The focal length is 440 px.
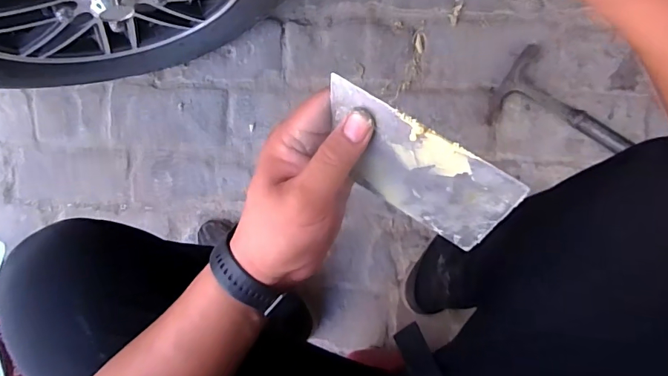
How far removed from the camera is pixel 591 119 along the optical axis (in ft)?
2.451

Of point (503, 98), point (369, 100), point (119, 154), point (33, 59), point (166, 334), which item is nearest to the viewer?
point (369, 100)

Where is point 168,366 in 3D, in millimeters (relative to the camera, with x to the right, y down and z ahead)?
(-117, 126, 310)

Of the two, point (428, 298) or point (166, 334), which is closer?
point (166, 334)

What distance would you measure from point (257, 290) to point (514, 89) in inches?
25.39

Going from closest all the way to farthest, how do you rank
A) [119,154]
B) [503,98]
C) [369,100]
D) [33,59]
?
[369,100] → [33,59] → [503,98] → [119,154]

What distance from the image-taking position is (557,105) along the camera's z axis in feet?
2.545

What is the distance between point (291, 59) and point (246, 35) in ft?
0.304

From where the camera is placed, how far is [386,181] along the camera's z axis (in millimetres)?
300

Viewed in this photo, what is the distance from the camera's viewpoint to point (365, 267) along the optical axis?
32.62 inches

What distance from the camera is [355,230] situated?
831mm

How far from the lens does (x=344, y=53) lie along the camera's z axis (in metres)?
0.799

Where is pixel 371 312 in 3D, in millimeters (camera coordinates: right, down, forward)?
(71, 236, 832)

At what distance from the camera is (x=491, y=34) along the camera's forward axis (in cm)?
78.8

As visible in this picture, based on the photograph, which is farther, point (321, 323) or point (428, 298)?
point (321, 323)

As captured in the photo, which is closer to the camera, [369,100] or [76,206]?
[369,100]

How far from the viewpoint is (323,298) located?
32.91 inches

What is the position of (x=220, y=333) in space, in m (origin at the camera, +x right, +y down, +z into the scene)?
(-0.082, 0.104, 0.314)

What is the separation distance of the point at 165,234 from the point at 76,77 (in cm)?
31.8

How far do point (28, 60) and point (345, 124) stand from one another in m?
0.590

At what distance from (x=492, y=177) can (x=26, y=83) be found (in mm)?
710

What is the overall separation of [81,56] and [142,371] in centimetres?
56.2

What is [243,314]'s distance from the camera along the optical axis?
315 mm
